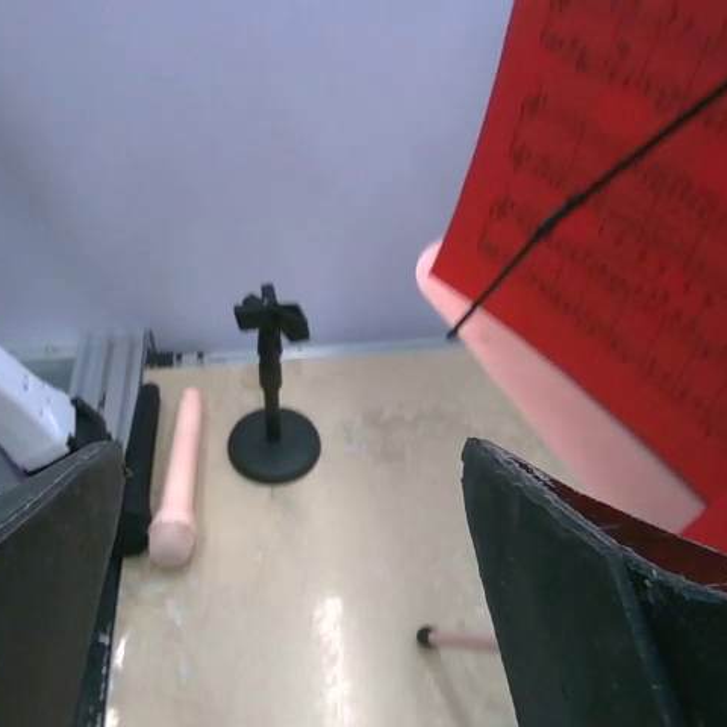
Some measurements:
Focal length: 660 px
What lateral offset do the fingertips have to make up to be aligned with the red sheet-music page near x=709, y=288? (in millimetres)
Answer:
129 millimetres right.
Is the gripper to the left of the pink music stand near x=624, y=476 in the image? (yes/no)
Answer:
Yes.
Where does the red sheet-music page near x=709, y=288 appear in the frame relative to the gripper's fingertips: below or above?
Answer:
Above.
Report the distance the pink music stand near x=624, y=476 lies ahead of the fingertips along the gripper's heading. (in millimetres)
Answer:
52 millimetres.
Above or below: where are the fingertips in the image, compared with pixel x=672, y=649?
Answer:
Above.
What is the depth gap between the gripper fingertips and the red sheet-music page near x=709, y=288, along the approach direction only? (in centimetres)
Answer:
7.3 centimetres.
